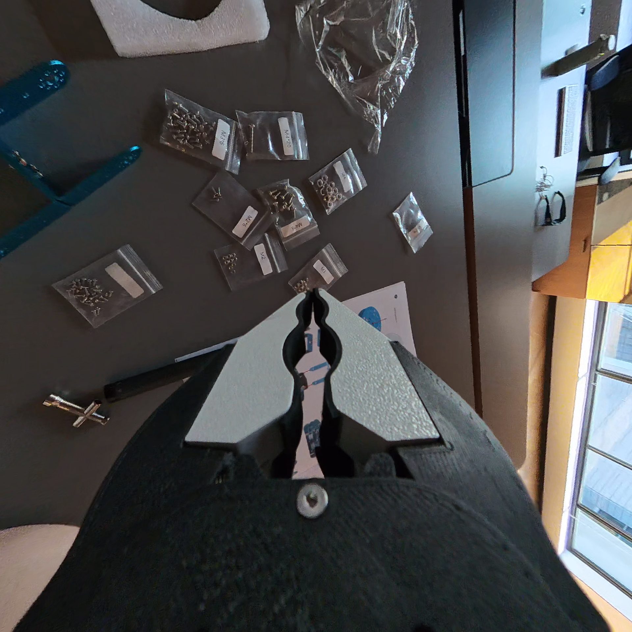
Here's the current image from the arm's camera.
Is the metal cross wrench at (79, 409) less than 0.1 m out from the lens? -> No
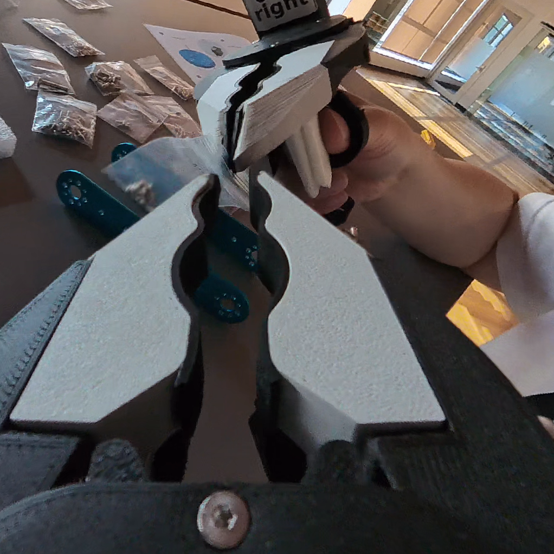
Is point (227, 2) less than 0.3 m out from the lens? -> No
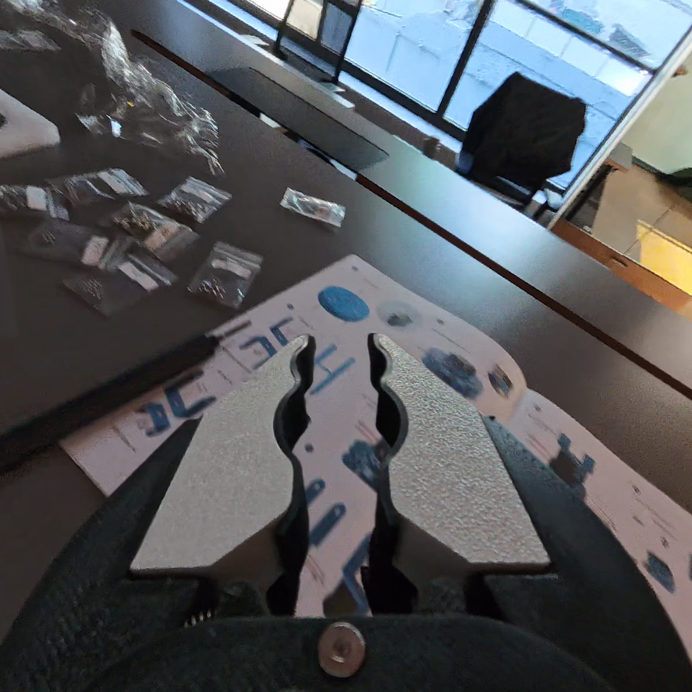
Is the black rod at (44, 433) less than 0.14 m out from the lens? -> No
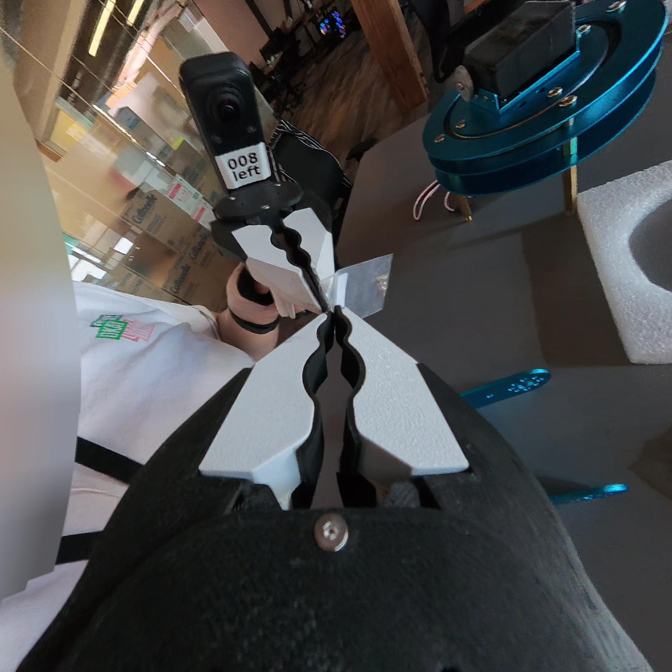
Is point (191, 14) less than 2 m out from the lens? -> No
